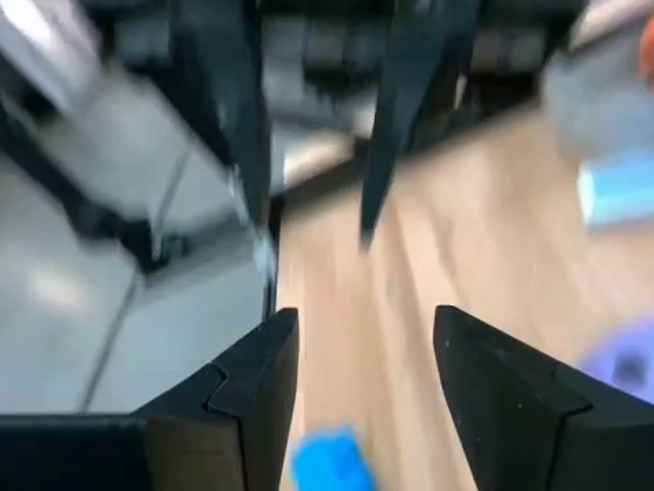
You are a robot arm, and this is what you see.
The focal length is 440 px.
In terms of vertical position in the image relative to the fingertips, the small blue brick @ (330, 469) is further down.
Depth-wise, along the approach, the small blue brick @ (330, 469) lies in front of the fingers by 174 mm.
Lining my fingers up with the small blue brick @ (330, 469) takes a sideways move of 5 mm to the left.
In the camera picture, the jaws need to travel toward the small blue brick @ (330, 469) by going down.
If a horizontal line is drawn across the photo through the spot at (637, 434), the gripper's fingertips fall above it.
